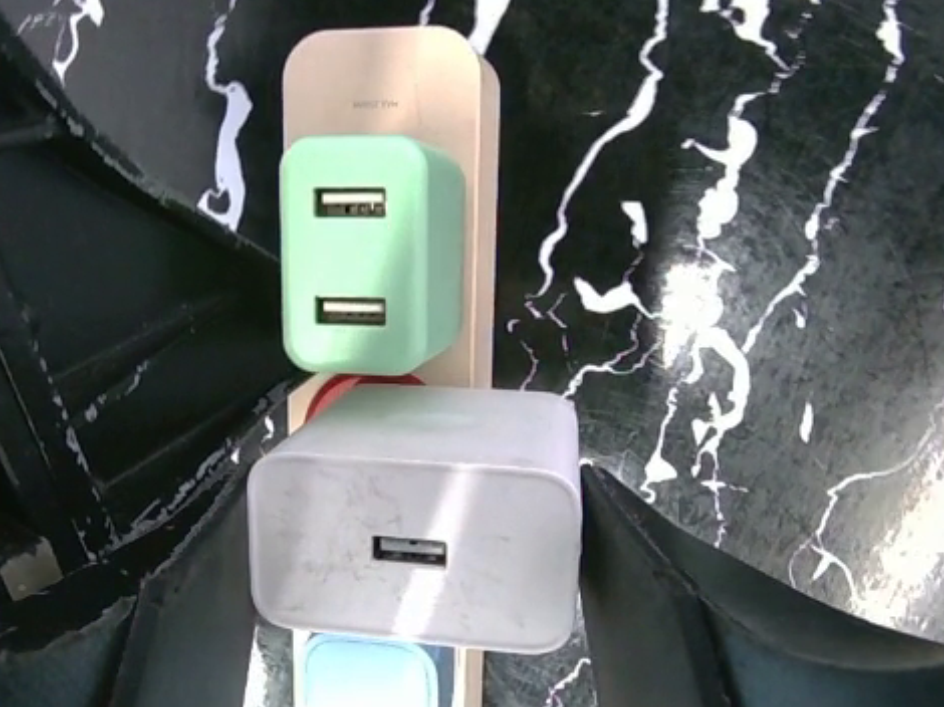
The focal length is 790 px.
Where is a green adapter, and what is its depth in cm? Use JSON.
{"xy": [372, 203], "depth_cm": 12.9}
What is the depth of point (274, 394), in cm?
15.8
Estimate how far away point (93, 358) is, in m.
0.122
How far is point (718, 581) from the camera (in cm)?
9.0
